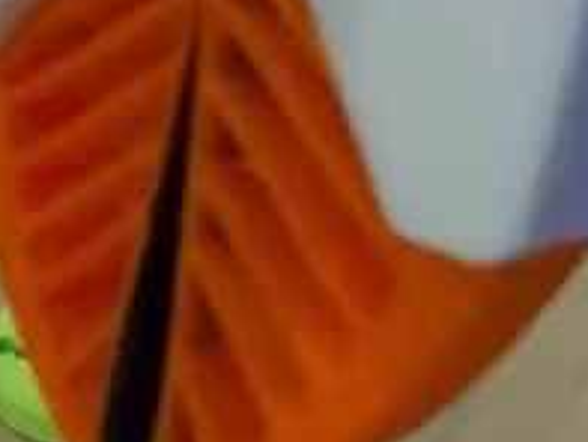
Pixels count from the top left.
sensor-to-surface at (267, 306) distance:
0.132 m
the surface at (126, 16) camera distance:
0.143 m
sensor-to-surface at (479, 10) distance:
0.100 m
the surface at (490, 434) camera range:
0.411 m
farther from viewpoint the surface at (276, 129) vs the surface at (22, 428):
the surface at (22, 428)
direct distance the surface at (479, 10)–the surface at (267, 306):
0.048 m
